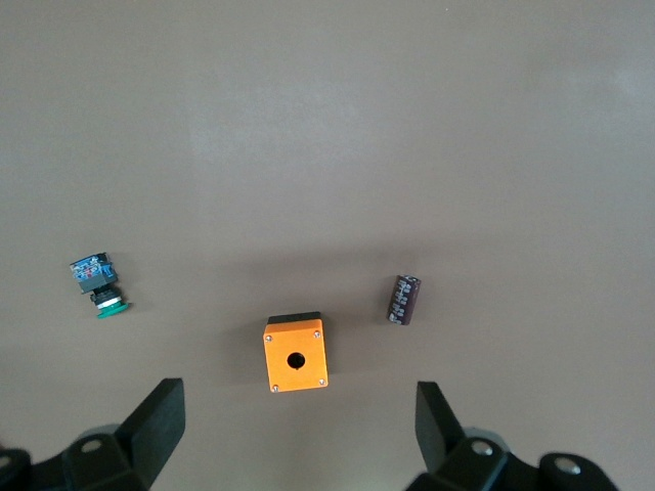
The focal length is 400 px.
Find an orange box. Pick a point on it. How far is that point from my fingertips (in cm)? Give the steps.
Where the fingertips would meet: at (304, 391), depth ≈ 16.4 cm
Orange box: at (294, 343), depth ≈ 48.0 cm
Ahead = object depth - fingertip depth = 48.0 - 16.4 = 31.6 cm
Right of the fingertips ≈ -3.3 cm
Down from the fingertips ≈ 5.7 cm
Distance = √(ahead² + right² + down²) = √(31.6² + (-3.3)² + 5.7²) = 32.3 cm
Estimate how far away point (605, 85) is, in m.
0.505
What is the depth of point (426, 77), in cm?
49.2
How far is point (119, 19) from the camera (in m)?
0.462
